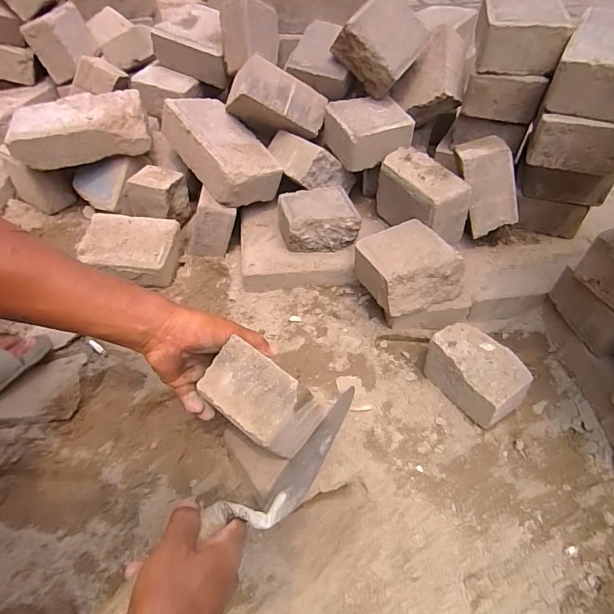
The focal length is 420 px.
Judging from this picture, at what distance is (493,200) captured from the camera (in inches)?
23.43

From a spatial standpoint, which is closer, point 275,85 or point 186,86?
point 275,85

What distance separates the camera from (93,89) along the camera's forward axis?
735 millimetres

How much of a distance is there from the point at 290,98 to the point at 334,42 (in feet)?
0.324

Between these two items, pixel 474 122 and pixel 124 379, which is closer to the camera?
pixel 124 379

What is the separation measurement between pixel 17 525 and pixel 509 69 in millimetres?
823

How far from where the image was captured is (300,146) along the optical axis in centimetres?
67.7

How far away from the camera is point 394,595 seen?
40.9cm

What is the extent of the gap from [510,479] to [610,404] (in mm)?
146

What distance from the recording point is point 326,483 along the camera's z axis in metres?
0.434

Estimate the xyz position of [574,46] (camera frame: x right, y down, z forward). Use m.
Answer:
(0.315, -0.306, 0.518)

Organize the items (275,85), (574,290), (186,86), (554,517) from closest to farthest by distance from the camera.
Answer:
1. (554,517)
2. (574,290)
3. (275,85)
4. (186,86)

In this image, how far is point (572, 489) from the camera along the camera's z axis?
471 mm

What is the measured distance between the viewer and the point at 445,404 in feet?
1.779

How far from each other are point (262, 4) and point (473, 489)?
0.767 m

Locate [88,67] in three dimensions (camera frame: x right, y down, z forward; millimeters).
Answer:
(-374, -408, 721)

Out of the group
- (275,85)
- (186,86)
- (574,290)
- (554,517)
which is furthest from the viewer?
(186,86)

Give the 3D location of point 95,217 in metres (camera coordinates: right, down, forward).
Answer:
(-0.344, -0.144, 0.678)

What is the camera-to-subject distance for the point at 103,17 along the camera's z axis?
1086mm

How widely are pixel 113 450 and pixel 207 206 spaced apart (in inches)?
14.45

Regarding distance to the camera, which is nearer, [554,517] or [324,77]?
[554,517]

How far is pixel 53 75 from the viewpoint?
2.791ft

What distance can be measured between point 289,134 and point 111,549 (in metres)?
0.617
